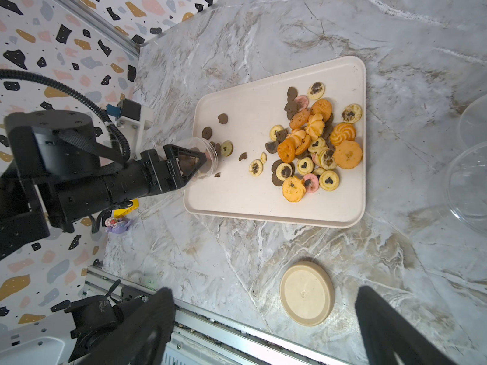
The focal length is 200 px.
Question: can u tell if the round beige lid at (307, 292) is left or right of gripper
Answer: To line up with the round beige lid at (307, 292), the gripper must shift right.

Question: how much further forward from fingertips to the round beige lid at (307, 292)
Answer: Counting only the direction the gripper points, the round beige lid at (307, 292) is ahead of the jaw tips by 14.2cm.

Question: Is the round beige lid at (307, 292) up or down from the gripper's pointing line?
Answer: To aim directly at the round beige lid at (307, 292), the end effector must shift, in its own frame, down.

